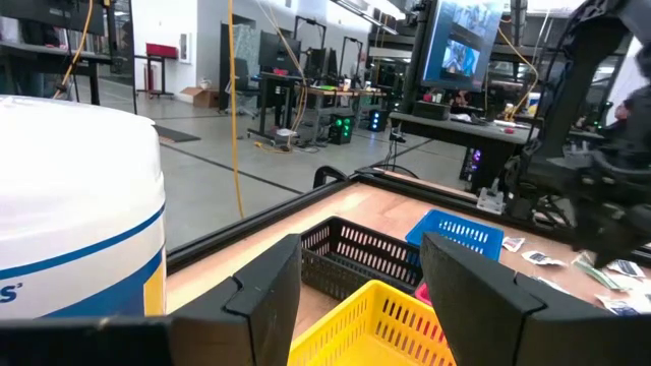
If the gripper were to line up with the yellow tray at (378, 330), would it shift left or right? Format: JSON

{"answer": "right"}

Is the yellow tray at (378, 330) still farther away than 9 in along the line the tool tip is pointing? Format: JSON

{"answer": false}

